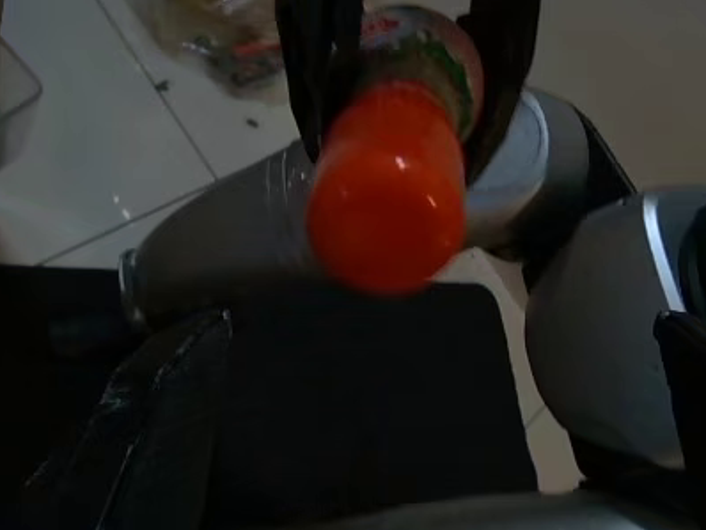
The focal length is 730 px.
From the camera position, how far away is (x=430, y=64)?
159 millimetres

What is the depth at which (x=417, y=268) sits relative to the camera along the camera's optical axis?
0.12 metres

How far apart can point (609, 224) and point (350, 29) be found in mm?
189

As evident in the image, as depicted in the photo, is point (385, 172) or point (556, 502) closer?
point (385, 172)

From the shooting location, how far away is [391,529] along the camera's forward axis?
36.0 centimetres

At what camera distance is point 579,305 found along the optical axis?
0.32 meters

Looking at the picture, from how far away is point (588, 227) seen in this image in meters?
0.32

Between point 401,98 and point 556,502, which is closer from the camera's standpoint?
point 401,98

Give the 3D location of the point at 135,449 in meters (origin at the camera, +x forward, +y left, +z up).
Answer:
(0.077, 0.022, -0.019)

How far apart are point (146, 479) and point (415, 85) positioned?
10.0cm

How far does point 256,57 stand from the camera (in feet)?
3.33

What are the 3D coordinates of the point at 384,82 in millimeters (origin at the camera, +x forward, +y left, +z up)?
(151, -7, 39)

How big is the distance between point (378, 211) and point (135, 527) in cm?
5.5

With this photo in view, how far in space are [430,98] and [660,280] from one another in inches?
7.05

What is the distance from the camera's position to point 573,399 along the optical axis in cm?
31.7

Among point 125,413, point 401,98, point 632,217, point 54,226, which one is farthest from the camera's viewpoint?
point 54,226

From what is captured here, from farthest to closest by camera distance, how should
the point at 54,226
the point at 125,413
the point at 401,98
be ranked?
the point at 54,226, the point at 401,98, the point at 125,413

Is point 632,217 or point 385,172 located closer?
point 385,172

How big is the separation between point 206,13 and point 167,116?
0.508 ft

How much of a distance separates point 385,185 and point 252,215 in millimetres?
307

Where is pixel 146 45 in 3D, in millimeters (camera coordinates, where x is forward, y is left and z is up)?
(1018, 286, 308)

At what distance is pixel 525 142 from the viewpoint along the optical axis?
339 millimetres

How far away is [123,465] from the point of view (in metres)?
0.07
